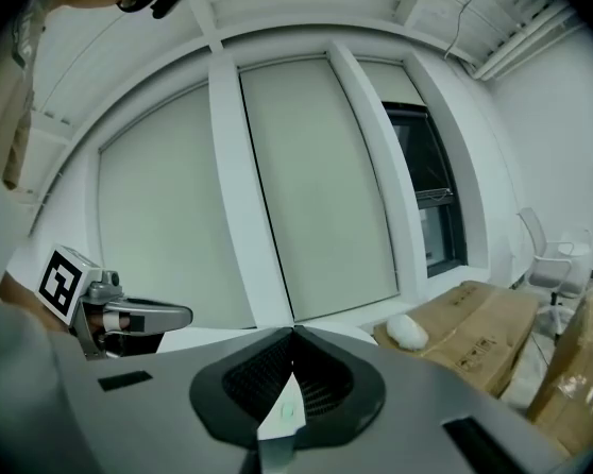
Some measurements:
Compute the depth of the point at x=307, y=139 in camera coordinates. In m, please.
1.005 metres
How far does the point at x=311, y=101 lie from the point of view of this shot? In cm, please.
99.7 centimetres
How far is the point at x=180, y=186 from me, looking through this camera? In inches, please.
39.4 inches
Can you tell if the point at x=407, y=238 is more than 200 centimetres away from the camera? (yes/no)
no
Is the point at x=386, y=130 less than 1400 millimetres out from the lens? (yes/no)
yes
